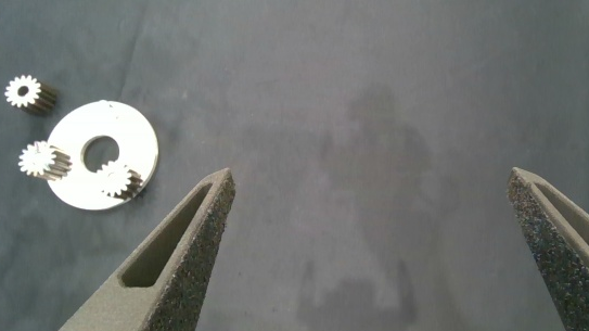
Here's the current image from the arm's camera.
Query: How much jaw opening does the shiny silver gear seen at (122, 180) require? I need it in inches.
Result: 2.0 in.
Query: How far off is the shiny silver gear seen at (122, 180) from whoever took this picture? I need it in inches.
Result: 16.2 in.
